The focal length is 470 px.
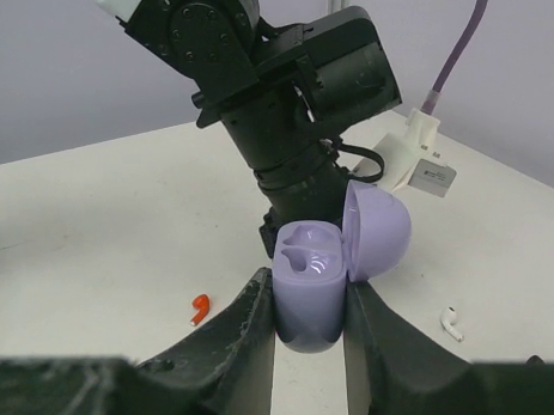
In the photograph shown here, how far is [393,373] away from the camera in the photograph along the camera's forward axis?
6.7cm

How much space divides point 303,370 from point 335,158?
6.78 inches

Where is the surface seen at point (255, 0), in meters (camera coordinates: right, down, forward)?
(-0.013, -0.130, 0.298)

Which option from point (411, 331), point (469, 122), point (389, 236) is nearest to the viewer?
point (411, 331)

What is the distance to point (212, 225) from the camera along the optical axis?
544mm

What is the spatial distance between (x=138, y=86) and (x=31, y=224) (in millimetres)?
341

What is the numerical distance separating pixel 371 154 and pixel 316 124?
0.08 metres

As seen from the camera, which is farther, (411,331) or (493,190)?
(493,190)

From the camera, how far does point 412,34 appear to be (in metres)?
0.77

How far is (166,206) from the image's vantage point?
578 millimetres

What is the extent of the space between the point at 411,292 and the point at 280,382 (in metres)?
0.16

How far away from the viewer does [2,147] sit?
2.435ft

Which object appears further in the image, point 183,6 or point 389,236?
point 183,6

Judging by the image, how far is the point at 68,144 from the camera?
31.06 inches

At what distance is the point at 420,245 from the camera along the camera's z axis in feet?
1.67

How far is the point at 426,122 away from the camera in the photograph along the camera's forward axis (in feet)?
1.12

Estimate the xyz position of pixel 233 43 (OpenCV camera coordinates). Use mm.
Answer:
(-24, -92, 268)

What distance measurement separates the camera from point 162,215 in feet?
1.84

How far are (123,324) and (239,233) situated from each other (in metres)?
0.16

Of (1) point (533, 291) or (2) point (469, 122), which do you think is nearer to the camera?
(1) point (533, 291)

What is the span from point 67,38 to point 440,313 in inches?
25.44

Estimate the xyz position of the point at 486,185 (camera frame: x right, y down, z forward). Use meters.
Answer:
(0.287, -0.030, 0.616)

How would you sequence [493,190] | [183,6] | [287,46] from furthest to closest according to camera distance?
[493,190] > [287,46] > [183,6]
